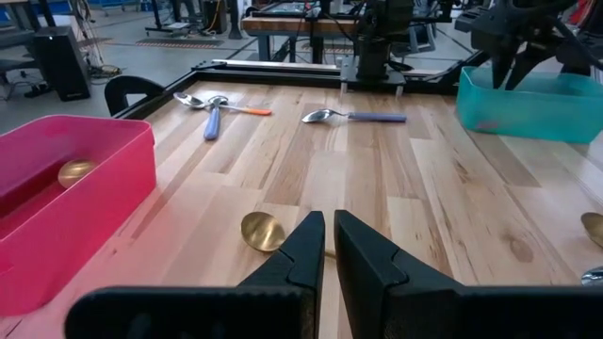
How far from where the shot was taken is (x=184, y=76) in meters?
0.60

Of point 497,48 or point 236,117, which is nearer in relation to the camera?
point 497,48

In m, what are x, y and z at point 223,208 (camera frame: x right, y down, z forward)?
(-0.077, 0.035, 0.296)

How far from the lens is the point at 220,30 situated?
16.414 ft

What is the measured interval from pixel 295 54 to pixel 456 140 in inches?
75.34

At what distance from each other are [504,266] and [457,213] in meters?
0.07

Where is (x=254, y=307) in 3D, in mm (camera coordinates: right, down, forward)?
(-6, 15, 35)

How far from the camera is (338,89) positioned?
1.958 ft

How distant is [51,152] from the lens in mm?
318

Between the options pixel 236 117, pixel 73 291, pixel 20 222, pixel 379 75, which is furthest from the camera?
pixel 379 75

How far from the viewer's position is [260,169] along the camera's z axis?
356 mm

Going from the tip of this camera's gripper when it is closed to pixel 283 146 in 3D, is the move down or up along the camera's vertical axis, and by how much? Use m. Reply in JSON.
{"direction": "up", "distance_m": 0.053}

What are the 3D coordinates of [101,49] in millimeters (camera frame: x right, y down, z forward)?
(-2776, -1688, 4145)

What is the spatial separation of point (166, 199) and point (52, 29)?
354.9cm

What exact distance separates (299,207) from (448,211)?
0.15m

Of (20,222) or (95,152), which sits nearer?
(20,222)

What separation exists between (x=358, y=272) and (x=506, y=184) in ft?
1.11

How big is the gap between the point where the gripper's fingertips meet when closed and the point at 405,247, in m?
0.17

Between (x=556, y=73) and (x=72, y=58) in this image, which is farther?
(x=72, y=58)

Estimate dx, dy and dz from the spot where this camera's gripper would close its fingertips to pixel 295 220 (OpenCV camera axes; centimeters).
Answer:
(-1.8, 2.6, 17.3)

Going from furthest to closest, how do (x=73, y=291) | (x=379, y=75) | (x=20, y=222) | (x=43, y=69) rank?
(x=43, y=69)
(x=379, y=75)
(x=20, y=222)
(x=73, y=291)

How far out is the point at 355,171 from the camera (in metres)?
0.35

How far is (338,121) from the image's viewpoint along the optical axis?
47.3 cm

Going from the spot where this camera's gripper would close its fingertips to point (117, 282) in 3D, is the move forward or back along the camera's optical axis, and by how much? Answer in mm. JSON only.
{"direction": "forward", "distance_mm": 112}

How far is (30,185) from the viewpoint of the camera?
0.986ft

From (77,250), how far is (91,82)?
3877 mm

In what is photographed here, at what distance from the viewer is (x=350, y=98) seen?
1.827ft
